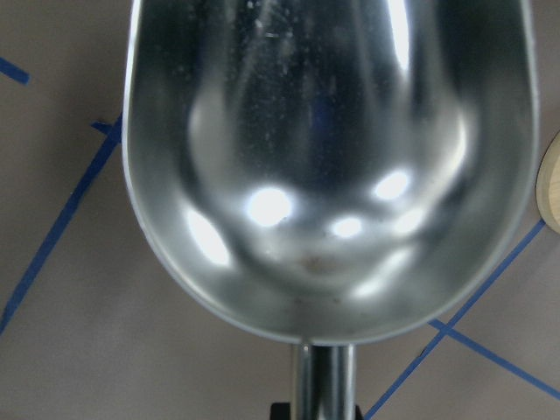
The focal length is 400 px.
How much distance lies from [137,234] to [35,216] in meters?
0.083

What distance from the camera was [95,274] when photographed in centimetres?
36.7

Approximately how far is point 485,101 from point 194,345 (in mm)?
378

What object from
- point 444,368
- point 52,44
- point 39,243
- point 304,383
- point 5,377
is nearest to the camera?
point 304,383

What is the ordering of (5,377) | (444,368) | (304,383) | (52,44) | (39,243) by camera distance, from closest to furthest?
(304,383)
(52,44)
(39,243)
(5,377)
(444,368)

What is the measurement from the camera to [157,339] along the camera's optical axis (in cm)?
40.2

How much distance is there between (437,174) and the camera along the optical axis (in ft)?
0.324

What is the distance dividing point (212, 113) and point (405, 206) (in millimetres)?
52

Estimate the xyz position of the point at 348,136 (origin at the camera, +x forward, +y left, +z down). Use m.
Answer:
(0.097, -0.016, -0.017)

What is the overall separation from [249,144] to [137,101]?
30 millimetres

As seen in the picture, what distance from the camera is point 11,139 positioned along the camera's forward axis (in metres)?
0.316

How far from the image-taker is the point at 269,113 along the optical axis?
0.319 feet

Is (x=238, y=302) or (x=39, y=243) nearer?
(x=238, y=302)

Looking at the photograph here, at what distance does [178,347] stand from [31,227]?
178mm

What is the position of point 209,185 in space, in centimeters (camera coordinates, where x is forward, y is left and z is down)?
(9.8, 1.7, -0.6)

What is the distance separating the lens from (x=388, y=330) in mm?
86

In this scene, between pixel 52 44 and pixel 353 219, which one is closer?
pixel 353 219

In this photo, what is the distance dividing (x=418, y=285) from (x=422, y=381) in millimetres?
456

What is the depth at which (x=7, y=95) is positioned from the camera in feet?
1.001

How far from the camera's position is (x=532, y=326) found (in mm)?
481

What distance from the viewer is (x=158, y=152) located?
0.327 feet

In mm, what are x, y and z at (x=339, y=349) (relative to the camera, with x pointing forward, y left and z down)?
(87, -13, 30)
